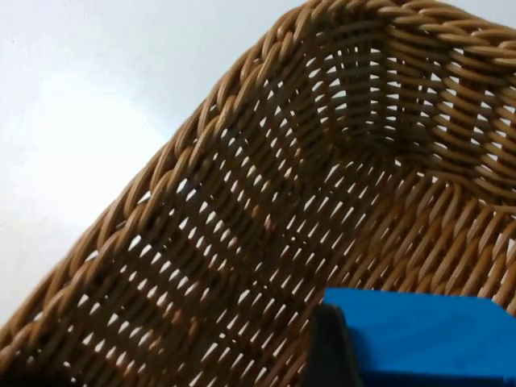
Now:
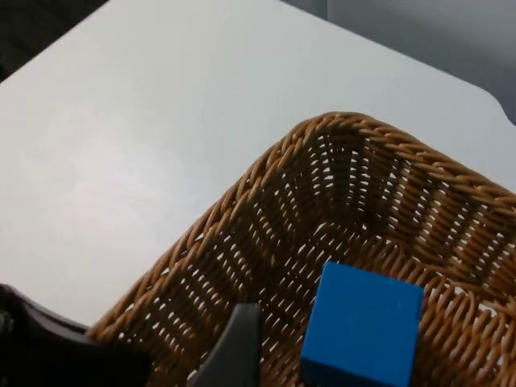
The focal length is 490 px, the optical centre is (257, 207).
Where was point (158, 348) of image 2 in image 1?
[96, 370]
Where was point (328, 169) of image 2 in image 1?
[337, 82]
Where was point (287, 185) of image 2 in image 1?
[278, 110]
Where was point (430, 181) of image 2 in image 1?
[496, 73]
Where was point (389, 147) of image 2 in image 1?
[427, 28]
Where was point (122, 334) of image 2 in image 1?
[31, 359]
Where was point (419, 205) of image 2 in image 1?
[480, 117]
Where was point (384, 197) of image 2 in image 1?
[423, 113]
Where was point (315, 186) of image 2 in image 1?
[320, 110]
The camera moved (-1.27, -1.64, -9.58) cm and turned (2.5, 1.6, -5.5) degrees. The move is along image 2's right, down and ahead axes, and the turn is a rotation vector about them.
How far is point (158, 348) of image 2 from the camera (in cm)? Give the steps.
In image 1: (96, 370)
Lens distortion: small
Corrected for the turn = (96, 370) rotated by (-2.5, -1.6, 5.5) degrees = (62, 378)
Shift in x = 62 − 158 = -96 px
Pixels from centre = 62 − 257 = -195 px
Depth = (focal length × move right − pixels from centre × move ahead) / shift = (490 × (-1.27) − (-195) × (-9.58)) / (-96) = (-622.3 − 1868.1) / (-96) = -2490.4 / (-96) = 25.9 cm
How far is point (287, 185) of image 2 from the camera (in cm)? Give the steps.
In image 1: (278, 110)
Lens distortion: small
Corrected for the turn = (278, 110) rotated by (-2.5, -1.6, 5.5) degrees = (272, 134)
Shift in y = 134 − 185 = -51 px
Pixels from centre = 134 − 207 = -73 px
Depth = (focal length × move down − pixels from centre × move ahead) / shift = (490 × (-1.64) − (-73) × (-9.58)) / (-51) = (-803.6 − 699.34) / (-51) = -1502.94 / (-51) = 29.5 cm
